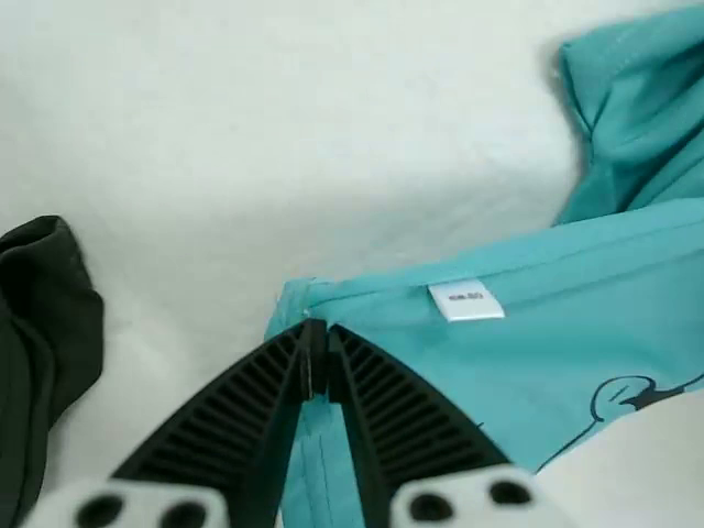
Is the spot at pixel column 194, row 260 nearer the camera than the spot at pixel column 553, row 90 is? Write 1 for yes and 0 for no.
0

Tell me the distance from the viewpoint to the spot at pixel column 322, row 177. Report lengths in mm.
The image puts the spot at pixel column 322, row 177 at a depth of 206 mm.

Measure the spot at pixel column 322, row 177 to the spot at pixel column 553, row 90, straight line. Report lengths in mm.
The segment joining the spot at pixel column 322, row 177 and the spot at pixel column 553, row 90 has a length of 95 mm.

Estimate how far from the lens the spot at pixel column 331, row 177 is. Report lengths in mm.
The camera sees the spot at pixel column 331, row 177 at a depth of 205 mm.

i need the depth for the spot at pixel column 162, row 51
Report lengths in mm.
The z-distance from the camera to the spot at pixel column 162, row 51 is 194 mm.

